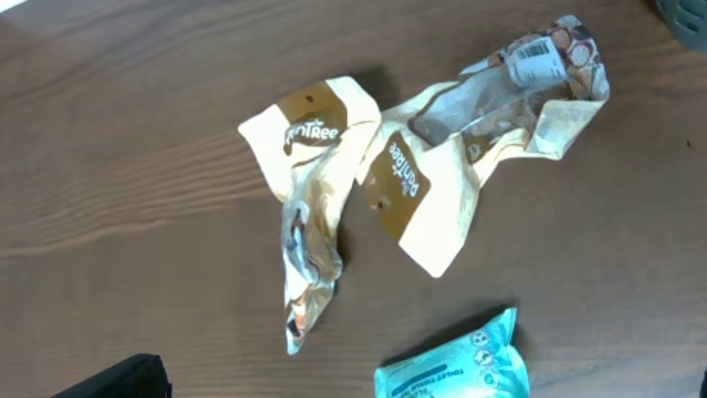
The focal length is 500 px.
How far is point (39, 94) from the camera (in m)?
0.621
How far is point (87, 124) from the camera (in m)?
0.579
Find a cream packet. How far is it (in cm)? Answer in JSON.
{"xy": [524, 101], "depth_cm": 35.8}
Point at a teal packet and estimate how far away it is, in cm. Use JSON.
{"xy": [472, 369], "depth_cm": 33.8}
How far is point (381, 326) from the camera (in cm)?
41.3
